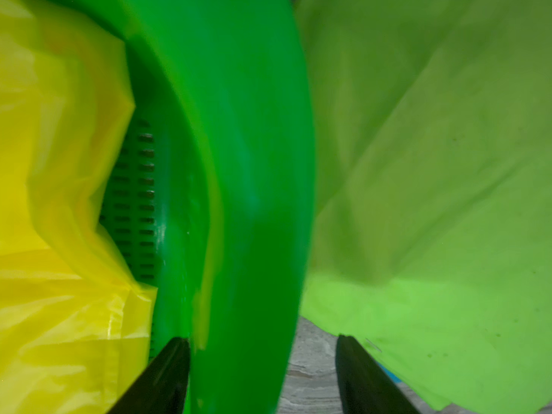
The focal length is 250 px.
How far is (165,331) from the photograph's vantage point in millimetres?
158

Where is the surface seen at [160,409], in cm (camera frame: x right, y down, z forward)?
(-3.2, 5.2, 6.9)

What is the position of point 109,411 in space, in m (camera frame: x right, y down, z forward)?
(-0.040, 0.046, 0.060)

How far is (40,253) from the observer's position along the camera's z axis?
4.76 inches

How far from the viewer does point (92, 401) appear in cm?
14.2

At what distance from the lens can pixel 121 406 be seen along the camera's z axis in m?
0.061

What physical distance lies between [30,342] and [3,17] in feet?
0.452

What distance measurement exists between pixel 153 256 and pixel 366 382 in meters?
0.121

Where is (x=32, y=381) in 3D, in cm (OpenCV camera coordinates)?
(-13.2, 8.8, 13.3)

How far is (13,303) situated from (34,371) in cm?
4.1

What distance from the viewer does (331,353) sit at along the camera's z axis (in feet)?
0.633

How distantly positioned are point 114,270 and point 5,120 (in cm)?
7.2

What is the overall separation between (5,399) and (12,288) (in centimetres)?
6.0

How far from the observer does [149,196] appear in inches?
5.24

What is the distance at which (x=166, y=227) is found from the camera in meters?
0.139

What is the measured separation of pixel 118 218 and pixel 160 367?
85mm

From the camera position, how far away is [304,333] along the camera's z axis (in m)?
0.182

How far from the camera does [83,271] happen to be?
0.118m
